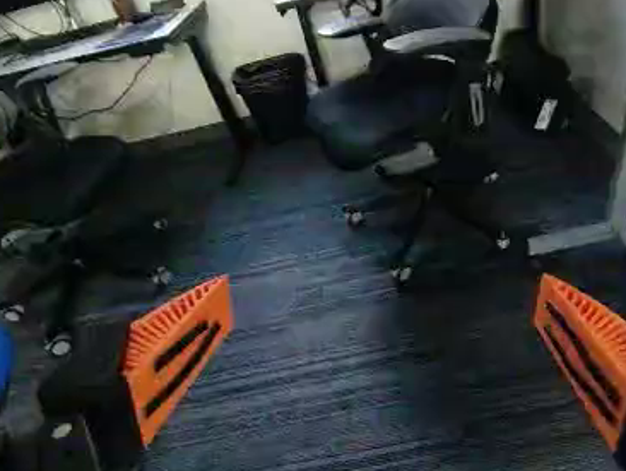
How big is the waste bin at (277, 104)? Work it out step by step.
Actual span ~ 43.4 cm
Edges: (266, 59), (286, 138)
Span in pixels = sqrt((286 - 266)**2 + (138 - 59)**2) = 81 px
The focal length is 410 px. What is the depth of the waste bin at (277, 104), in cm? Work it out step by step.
Depth = focal length * actual span / span in pixels = 410 * 43.4 / 81 = 219.7 cm
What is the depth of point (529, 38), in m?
2.143
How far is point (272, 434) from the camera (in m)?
1.062
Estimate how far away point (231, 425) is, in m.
1.100
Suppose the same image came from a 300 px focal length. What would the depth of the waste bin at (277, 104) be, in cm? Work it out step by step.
Depth = focal length * actual span / span in pixels = 300 * 43.4 / 81 = 160.7 cm
